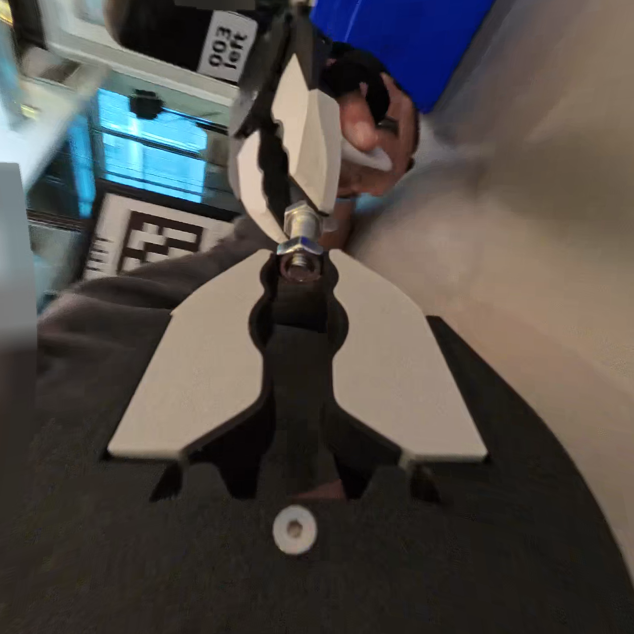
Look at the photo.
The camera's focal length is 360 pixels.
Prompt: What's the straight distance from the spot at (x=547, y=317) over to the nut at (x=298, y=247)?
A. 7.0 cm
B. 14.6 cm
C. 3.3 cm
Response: B

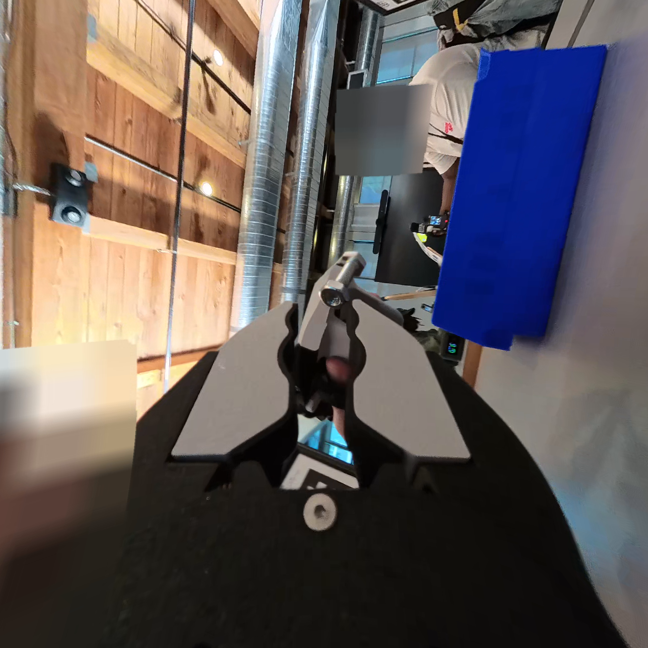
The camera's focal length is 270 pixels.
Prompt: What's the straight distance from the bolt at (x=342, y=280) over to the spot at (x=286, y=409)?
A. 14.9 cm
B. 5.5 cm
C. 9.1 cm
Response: C

